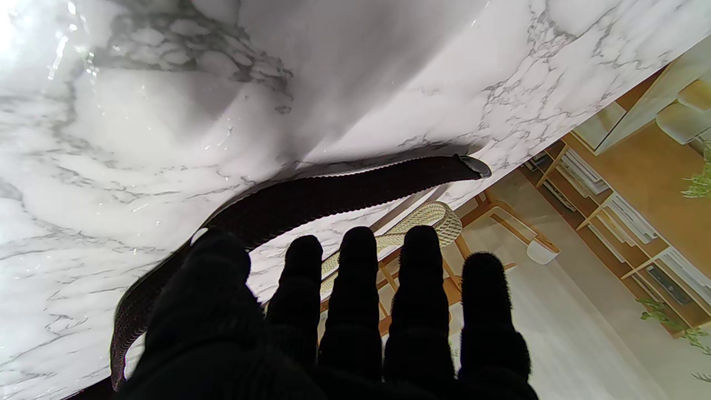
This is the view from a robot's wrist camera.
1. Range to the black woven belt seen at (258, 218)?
17.3 cm
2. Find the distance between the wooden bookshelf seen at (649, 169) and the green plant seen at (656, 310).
27.0 cm
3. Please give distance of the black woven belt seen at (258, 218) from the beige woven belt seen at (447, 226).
21.7 cm
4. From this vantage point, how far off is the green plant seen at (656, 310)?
51.5 cm
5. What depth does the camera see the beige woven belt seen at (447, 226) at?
32.2 cm
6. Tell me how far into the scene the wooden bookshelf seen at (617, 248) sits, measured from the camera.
56.4 cm
